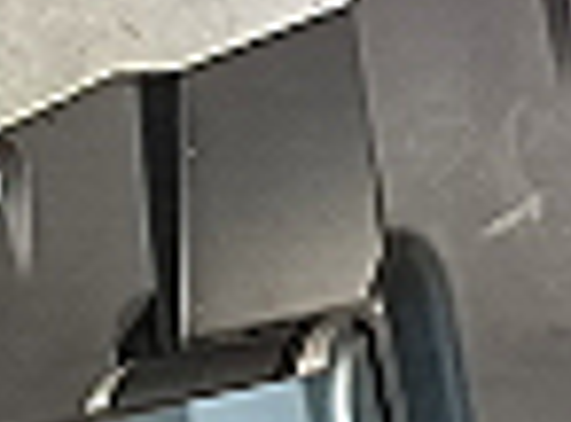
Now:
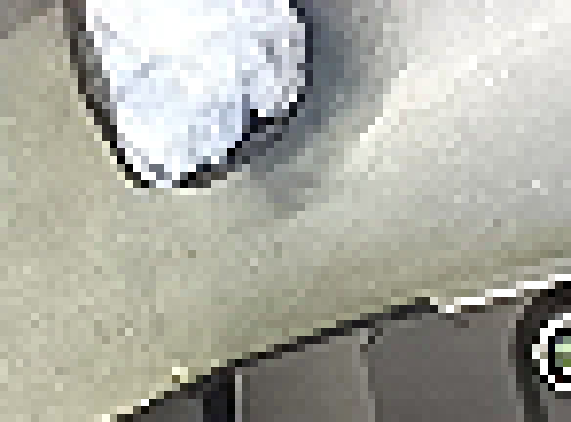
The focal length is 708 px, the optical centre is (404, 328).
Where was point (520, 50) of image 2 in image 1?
out of view
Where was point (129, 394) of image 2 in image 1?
hidden
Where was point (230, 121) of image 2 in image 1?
out of view
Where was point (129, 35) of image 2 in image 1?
out of view
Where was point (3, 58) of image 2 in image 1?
out of view
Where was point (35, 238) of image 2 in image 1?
out of view
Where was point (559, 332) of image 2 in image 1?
out of view
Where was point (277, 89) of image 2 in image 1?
out of view
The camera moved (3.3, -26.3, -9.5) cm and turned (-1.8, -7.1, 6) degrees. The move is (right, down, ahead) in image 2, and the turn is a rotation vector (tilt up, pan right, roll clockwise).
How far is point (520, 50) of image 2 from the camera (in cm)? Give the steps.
In image 1: out of view, so can't triangulate
Estimated depth ≈ 75.6 cm
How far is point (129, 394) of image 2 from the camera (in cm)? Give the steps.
In image 1: hidden, so can't triangulate
Estimated depth ≈ 109.8 cm
